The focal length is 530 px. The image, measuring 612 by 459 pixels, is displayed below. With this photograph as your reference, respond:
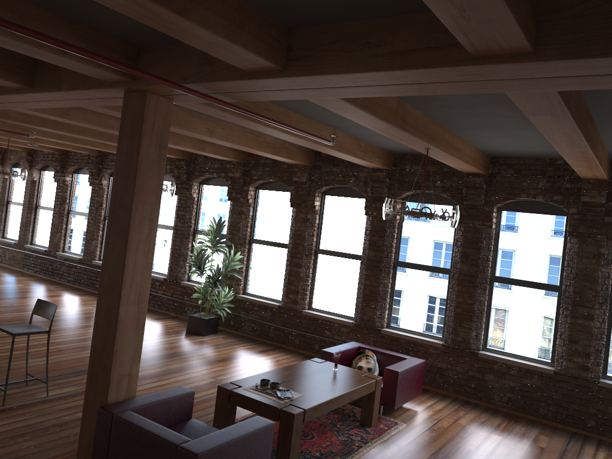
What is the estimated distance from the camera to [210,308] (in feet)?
32.9

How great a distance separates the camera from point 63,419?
5.16 metres

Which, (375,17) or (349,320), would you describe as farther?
(349,320)

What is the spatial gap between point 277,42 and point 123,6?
98 cm

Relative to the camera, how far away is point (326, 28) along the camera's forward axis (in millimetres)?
3189

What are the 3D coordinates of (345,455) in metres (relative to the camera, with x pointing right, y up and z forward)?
(0.37, -2.39, 5.06)

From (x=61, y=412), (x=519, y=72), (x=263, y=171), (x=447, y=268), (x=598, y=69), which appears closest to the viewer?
(x=598, y=69)

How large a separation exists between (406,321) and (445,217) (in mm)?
3195

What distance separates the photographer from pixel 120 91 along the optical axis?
14.4ft

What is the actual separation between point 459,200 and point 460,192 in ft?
0.37

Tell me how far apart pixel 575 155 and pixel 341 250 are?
175 inches

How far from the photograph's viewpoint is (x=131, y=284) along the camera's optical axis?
4282 millimetres

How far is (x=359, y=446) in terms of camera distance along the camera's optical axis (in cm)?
531

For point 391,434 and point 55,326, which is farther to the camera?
point 55,326

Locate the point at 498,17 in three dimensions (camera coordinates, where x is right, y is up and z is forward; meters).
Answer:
(0.78, 0.77, 2.16)

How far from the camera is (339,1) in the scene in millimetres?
2834

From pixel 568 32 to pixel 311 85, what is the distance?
5.10 feet

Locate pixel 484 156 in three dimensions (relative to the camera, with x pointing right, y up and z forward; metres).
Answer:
(2.40, 0.65, 7.11)

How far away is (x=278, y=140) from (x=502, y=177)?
3302 millimetres

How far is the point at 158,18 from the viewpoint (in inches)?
105

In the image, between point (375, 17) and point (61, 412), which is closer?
point (375, 17)

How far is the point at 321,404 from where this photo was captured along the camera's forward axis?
4.88 m

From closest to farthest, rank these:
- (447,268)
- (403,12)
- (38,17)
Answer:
1. (403,12)
2. (38,17)
3. (447,268)
